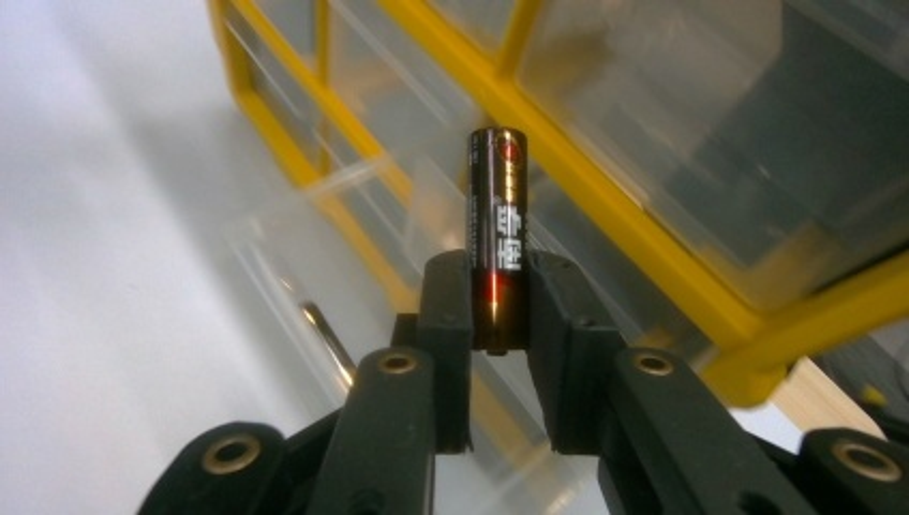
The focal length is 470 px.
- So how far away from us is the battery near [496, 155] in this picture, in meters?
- 0.119 m.
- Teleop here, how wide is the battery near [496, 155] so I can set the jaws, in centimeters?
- 1.4 cm.
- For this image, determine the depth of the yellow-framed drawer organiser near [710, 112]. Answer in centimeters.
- 12.6 cm.
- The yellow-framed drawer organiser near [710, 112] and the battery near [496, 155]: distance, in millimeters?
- 61 mm.
